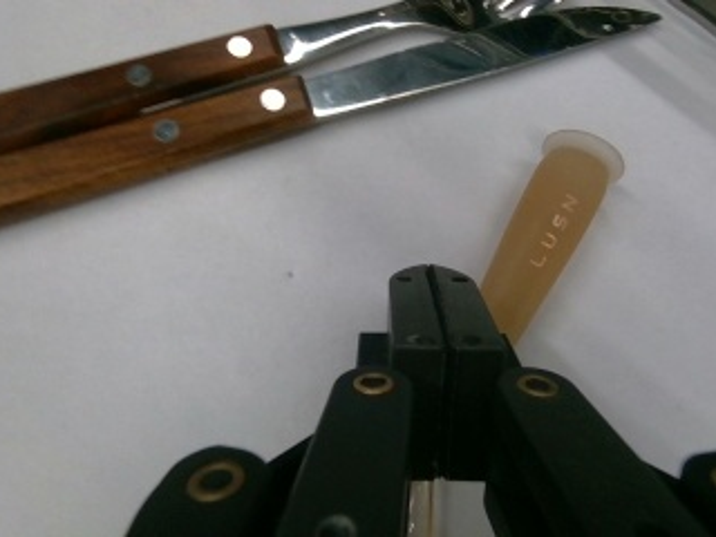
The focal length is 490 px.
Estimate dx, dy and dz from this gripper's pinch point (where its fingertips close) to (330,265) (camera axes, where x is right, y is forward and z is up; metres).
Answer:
(-0.020, 0.010, 0.007)

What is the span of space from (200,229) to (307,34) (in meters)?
0.061

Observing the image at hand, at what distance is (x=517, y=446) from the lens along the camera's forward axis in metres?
0.060

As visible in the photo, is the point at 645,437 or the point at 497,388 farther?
the point at 645,437

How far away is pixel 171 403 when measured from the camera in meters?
0.113

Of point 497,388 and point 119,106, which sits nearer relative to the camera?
point 497,388

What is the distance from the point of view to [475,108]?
13.3 centimetres

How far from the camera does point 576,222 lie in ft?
0.382

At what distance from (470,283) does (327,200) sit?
2.02 inches

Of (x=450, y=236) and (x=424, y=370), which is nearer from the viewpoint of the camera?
(x=424, y=370)

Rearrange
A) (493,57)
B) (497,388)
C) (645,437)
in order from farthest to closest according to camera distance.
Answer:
(493,57) > (645,437) > (497,388)

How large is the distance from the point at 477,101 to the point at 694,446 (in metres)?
0.102

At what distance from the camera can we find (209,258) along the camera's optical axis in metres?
0.123

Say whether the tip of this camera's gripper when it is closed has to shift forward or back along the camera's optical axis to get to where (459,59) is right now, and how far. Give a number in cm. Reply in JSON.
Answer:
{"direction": "forward", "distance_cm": 1.9}

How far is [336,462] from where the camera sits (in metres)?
0.054

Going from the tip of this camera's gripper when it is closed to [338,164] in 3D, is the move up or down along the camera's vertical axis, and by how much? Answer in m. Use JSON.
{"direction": "up", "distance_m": 0.034}

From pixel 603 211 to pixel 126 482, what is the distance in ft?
0.433

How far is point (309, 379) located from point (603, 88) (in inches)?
4.41

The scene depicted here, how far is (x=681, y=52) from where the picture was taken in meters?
0.136

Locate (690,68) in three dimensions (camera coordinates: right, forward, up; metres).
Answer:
(0.095, 0.135, 0.058)

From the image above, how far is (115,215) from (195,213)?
2.0 centimetres

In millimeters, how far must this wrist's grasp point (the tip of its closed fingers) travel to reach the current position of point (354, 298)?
16

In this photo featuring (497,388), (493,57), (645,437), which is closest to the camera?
(497,388)

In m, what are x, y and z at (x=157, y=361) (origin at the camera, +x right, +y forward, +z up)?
(-0.047, 0.116, -0.022)

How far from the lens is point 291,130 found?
13.1 cm

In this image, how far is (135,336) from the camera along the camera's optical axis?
4.62 inches

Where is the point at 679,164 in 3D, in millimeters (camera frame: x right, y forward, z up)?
(86, 126, 28)
